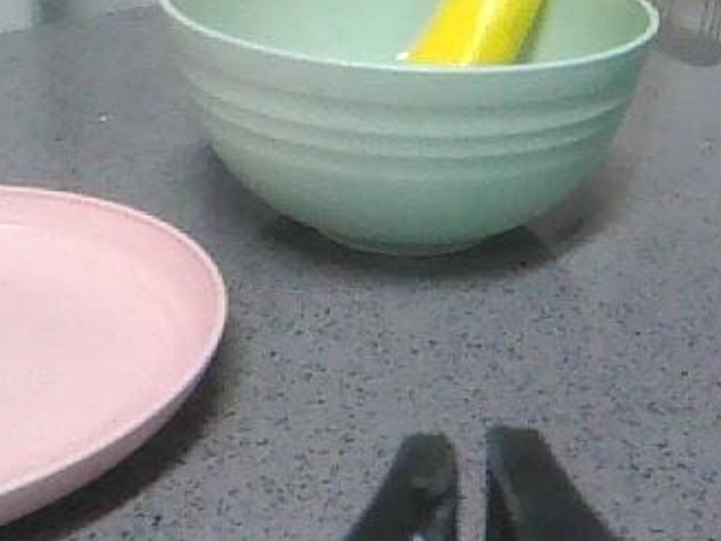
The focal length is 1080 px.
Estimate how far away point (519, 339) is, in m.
0.396
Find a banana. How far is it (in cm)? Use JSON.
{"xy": [484, 16], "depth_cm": 47.7}
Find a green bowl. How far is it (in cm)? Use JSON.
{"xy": [392, 155], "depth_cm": 36.3}
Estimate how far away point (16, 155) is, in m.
0.507
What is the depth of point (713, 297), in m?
0.440
